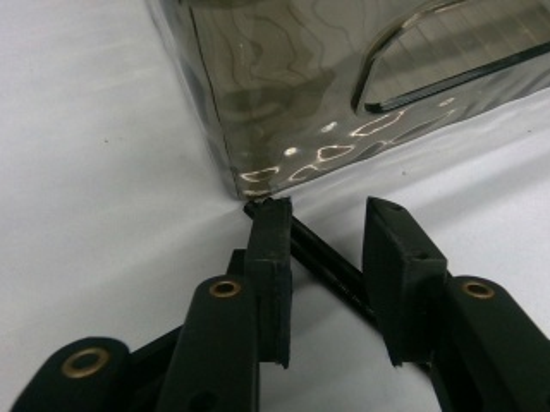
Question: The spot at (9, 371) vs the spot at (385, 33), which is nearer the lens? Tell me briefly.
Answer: Going with the spot at (385, 33).

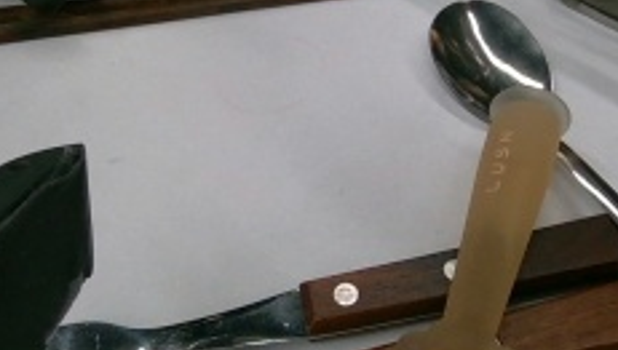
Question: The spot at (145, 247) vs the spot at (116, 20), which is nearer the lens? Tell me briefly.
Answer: Going with the spot at (145, 247).

